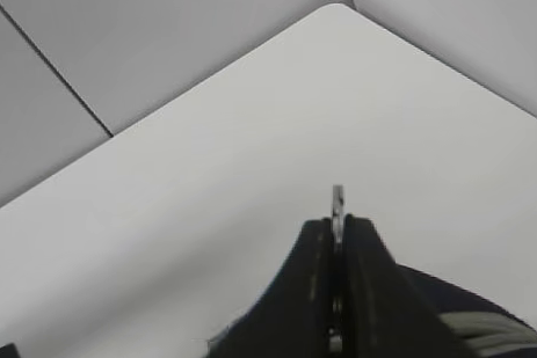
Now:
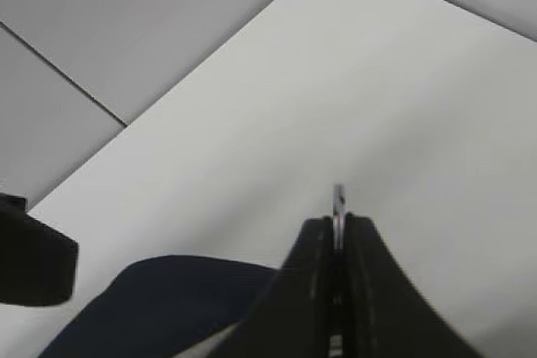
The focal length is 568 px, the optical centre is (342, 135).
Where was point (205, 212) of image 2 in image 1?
[201, 229]
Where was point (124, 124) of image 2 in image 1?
[111, 134]
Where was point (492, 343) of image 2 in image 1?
out of view
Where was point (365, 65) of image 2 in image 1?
[366, 110]
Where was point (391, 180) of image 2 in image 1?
[391, 217]
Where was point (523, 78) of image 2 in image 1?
[514, 141]
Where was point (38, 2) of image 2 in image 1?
[53, 7]
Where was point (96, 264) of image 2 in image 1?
[78, 270]
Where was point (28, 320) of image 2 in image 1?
out of view
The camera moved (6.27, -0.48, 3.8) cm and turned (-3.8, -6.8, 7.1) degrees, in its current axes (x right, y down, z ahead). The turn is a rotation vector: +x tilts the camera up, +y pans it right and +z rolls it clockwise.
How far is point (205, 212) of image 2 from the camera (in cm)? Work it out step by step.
In image 1: (201, 229)
Lens distortion: small
Corrected for the turn = (201, 229) rotated by (3.8, 6.8, -7.1) degrees = (282, 201)
Parallax in x = 282 − 205 = 77 px
Pixels from centre = 282 − 342 = -60 px
Depth = (focal length × move right − pixels from centre × move ahead) / parallax = (568 × 6.27 − (-60) × 3.8) / 77 = (3561.36 − (-228)) / 77 = 3789.36 / 77 = 49.2 cm
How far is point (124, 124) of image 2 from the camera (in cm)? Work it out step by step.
In image 1: (111, 134)
Lens distortion: small
Corrected for the turn = (111, 134) rotated by (3.8, 6.8, -7.1) degrees = (185, 121)
Parallax in x = 185 − 124 = 61 px
Pixels from centre = 185 − 342 = -157 px
Depth = (focal length × move right − pixels from centre × move ahead) / parallax = (568 × 6.27 − (-157) × 3.8) / 61 = (3561.36 − (-596.6)) / 61 = 4157.96 / 61 = 68.2 cm
